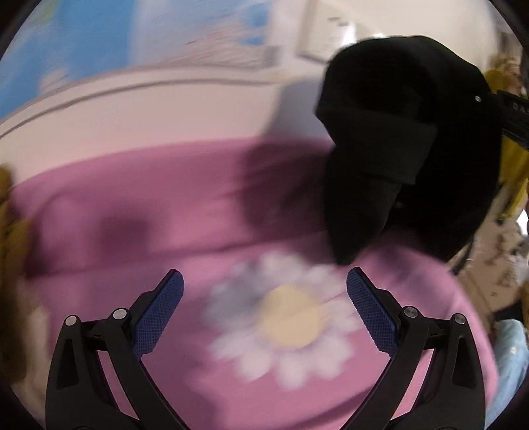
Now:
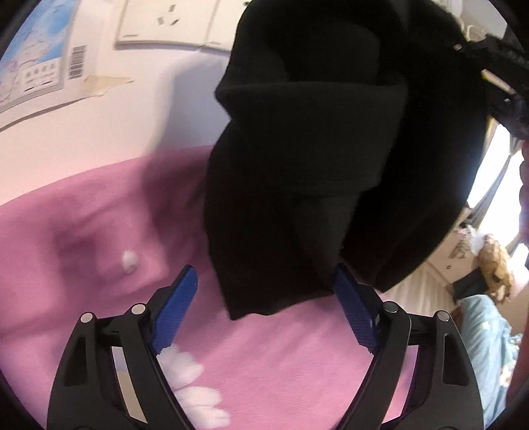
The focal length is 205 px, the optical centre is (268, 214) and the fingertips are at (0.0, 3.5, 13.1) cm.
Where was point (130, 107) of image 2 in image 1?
[297, 101]
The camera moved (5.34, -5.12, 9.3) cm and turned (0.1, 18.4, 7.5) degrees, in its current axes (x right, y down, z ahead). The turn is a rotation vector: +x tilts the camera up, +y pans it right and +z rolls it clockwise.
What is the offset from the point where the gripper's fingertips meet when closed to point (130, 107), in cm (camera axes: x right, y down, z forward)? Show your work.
Match in image 1: (297, 101)
Lens distortion: too large to triangulate
Estimated depth ~ 14.8 cm
Right of the camera ~ -13.7 cm
Down from the camera ~ -10.7 cm
From the fingertips = (right, down, depth) - fingertips = (-13.7, -10.7, 14.8) - (0.0, 3.5, 13.1) = (-13.7, -14.2, 1.7) cm
Would the fingertips close on that exact spot? no
